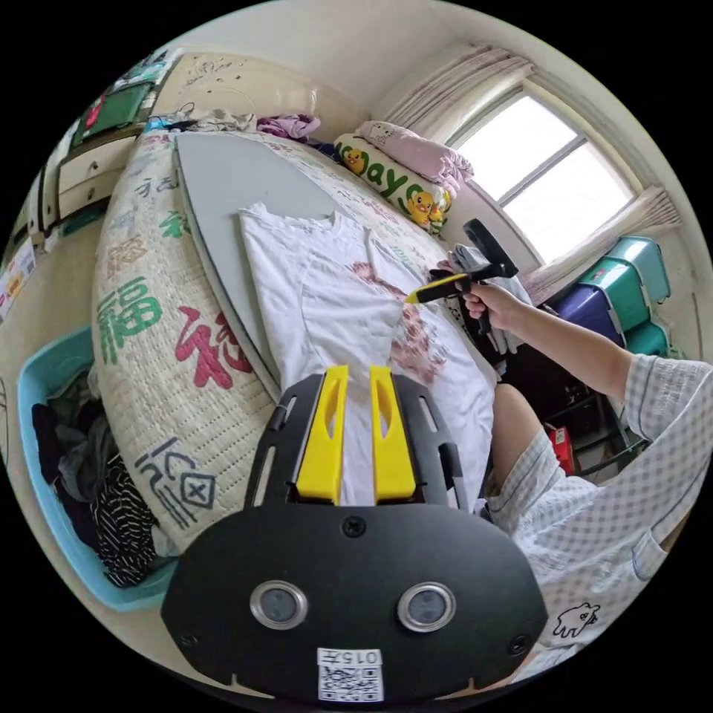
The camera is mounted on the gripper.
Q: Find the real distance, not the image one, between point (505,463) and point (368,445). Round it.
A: 0.61 m
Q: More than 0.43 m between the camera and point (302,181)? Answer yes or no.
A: yes
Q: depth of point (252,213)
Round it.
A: 0.35 m
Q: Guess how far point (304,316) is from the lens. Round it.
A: 0.32 m
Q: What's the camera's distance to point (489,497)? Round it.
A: 0.56 m
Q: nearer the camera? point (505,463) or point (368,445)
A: point (368,445)
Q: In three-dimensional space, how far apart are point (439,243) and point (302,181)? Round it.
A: 1.32 m
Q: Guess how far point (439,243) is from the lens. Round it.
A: 1.54 m
